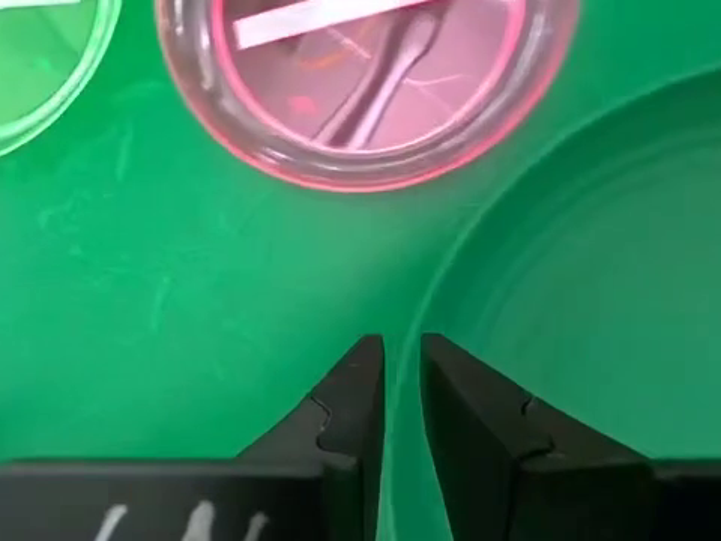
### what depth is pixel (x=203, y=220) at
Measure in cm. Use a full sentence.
The camera sees pixel (x=203, y=220) at a depth of 19.7 centimeters.

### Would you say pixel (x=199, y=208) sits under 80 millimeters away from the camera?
No

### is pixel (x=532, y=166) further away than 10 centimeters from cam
Yes

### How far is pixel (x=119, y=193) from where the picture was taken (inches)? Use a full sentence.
From where the picture was taken, pixel (x=119, y=193) is about 7.9 inches away.

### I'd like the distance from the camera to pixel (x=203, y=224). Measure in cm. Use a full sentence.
The z-distance from the camera to pixel (x=203, y=224) is 19.7 centimeters.

